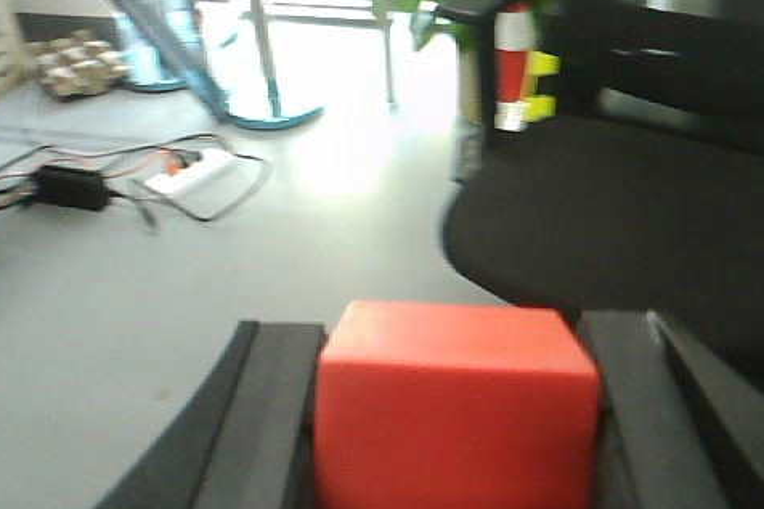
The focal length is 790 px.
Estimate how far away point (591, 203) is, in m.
1.098
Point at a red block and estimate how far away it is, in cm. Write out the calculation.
Pixel: (455, 411)
Endpoints: (315, 433), (594, 433)
Size in pixels = 594 - 315 = 279 px
True size ≈ 3.2 cm
Distance from the camera = focal length × true size / size in pixels = 790 × 3.2 / 279 = 9.1 cm
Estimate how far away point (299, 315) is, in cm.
156.8
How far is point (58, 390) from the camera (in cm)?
141.4
